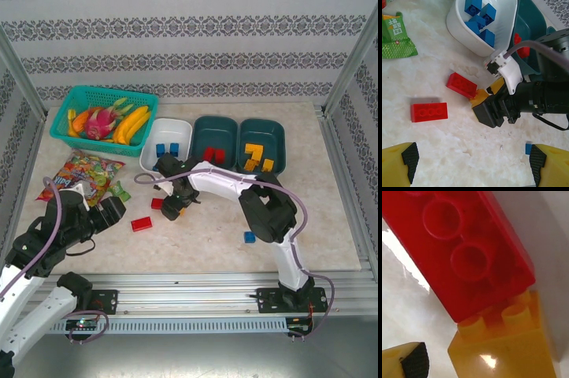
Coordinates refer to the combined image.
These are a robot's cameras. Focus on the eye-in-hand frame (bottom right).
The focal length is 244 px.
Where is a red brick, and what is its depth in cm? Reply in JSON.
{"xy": [436, 217], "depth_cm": 7.5}
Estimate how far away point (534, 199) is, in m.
0.09
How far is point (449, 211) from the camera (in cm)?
7.5
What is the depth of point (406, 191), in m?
0.07
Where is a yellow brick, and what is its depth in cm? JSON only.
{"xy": [504, 359], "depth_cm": 7.8}
